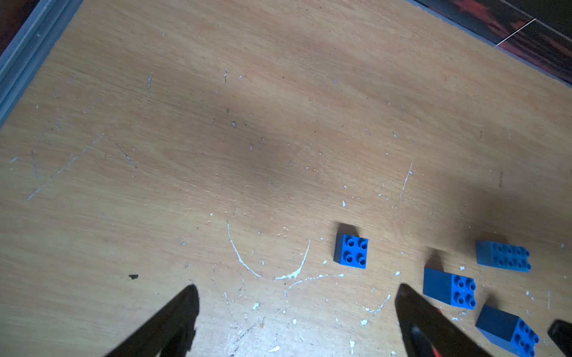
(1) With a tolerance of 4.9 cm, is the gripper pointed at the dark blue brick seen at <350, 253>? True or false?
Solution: False.
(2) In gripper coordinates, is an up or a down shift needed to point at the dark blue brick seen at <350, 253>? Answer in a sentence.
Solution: In the tool frame, the vertical direction toward the dark blue brick seen at <350, 253> is down.
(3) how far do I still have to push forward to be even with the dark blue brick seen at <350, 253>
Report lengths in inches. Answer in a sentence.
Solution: In the pointing direction, the distance still to close between the jaws and the dark blue brick seen at <350, 253> is 4.3 in.
